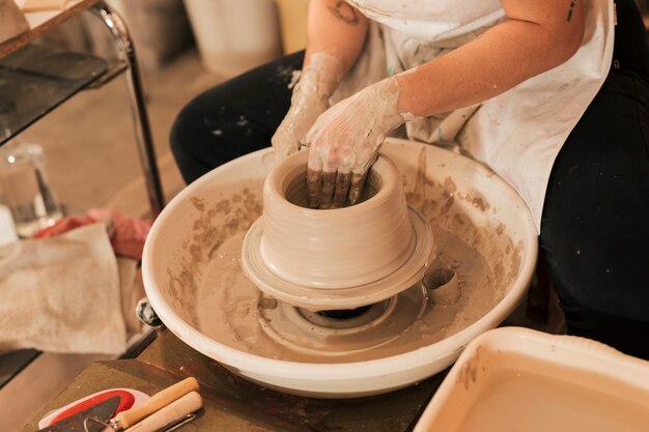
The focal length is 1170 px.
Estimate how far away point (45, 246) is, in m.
1.715
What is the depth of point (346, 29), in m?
1.542
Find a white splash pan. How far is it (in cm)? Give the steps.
Location: (422, 176)
Opposite edges: (145, 288), (534, 238)
Size in pixels = sqrt((534 - 145)^2 + (288 - 238)^2) = 392 px
True size ≈ 46.9 cm
Depth = focal length * true size / size in pixels = 1170 * 46.9 / 392 = 140.0 cm
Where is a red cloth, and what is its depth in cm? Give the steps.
Location: (118, 230)
Opposite edges: (38, 231), (146, 234)
Size in pixels = sqrt((146 - 38)^2 + (234 - 231)^2) = 108 px
True size ≈ 16.6 cm
Depth = focal length * true size / size in pixels = 1170 * 16.6 / 108 = 179.8 cm
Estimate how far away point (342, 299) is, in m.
1.268
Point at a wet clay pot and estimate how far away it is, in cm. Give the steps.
Location: (335, 240)
Opposite edges: (244, 242), (430, 240)
Size in pixels = sqrt((430 - 244)^2 + (242 - 240)^2) = 186 px
True size ≈ 20.5 cm
Depth = focal length * true size / size in pixels = 1170 * 20.5 / 186 = 129.0 cm
